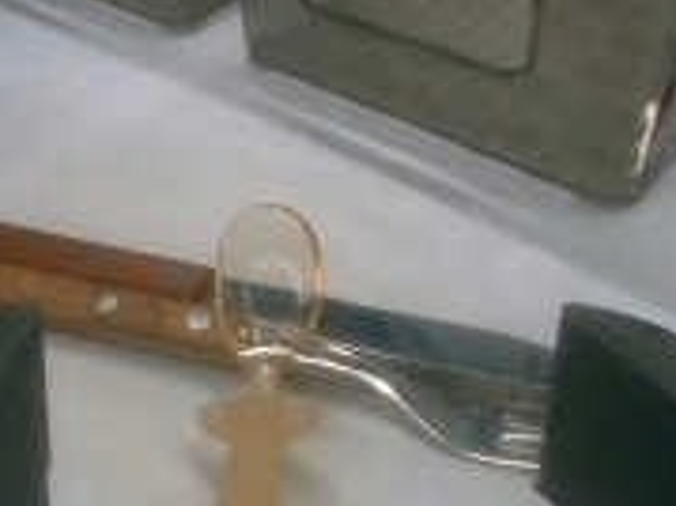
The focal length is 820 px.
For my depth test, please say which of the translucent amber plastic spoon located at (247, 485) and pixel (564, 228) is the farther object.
It would be pixel (564, 228).

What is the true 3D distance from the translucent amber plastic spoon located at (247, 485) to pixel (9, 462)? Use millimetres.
Looks like 91 millimetres.

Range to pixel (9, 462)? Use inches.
Close to 3.1 inches.

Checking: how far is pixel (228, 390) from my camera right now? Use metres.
Estimated at 0.203 metres.

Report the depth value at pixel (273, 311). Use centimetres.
20.2 centimetres.

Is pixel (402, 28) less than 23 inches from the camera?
Yes

